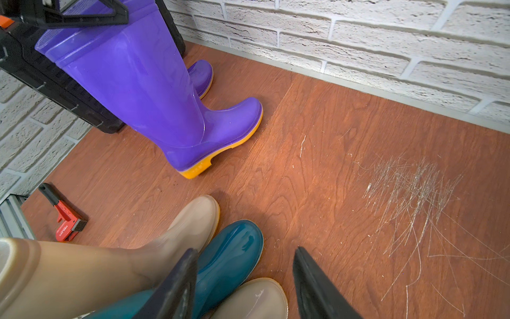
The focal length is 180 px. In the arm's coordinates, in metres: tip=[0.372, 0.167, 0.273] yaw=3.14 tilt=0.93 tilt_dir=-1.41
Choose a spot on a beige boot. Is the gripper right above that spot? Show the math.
Beige boot: at (61, 280)
Spot straight below the gripper: (276, 251)
Error right in the picture ≈ -0.173 m
Error up in the picture ≈ -0.020 m
Picture right, in the arm's axes = (cos(yaw), sin(yaw)) = (cos(3.14), sin(3.14)) = (-1.000, 0.002)
Picture up, in the arm's axes = (-sin(yaw), cos(yaw)) = (-0.002, -1.000)
Move = error right × picture right + error up × picture up = -0.173 × (-1.000, 0.002) + (-0.020) × (-0.002, -1.000) = (0.173, 0.020) m
Goal = tip + move = (0.372, 0.167) + (0.173, 0.020) = (0.545, 0.187) m
Distance to move = √(0.173² + 0.020²) = 0.174 m
Lined up (within 0.02 m)? 0.174 ≥ 0.02, so no
